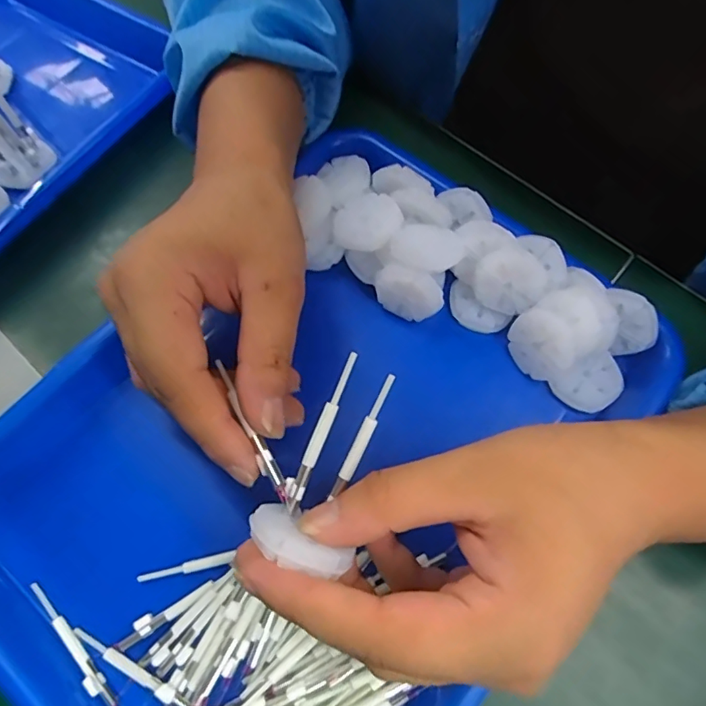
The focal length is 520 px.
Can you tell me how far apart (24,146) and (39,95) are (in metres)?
0.078

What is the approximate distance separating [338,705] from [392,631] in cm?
9.3

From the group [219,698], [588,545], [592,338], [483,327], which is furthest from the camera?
[483,327]

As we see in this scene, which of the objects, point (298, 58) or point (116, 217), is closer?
point (298, 58)

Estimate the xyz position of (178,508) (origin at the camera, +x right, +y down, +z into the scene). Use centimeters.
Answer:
(-9.0, 8.0, 26.6)

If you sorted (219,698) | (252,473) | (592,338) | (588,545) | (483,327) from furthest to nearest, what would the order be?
(483,327)
(592,338)
(219,698)
(252,473)
(588,545)

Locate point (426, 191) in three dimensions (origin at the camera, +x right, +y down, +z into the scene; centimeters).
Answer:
(4.1, -9.0, 29.0)

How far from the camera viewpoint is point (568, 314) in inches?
10.47

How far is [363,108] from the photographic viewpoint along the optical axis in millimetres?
374

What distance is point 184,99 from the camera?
0.287 metres

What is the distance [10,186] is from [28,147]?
28mm

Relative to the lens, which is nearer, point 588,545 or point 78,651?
point 588,545

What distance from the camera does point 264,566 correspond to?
16.9 cm

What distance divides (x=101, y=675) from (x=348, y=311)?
21.3cm

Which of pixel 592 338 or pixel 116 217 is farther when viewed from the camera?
pixel 116 217

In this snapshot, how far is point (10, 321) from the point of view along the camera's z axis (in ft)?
1.004

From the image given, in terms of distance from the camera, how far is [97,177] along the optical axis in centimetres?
35.1

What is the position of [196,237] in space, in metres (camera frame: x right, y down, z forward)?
(-0.061, -0.045, 0.201)

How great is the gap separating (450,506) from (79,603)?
0.189 m

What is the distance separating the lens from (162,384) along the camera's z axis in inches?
7.29

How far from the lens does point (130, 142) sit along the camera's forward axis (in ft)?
1.189

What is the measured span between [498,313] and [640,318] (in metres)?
0.071

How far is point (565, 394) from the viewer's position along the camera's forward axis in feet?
0.926
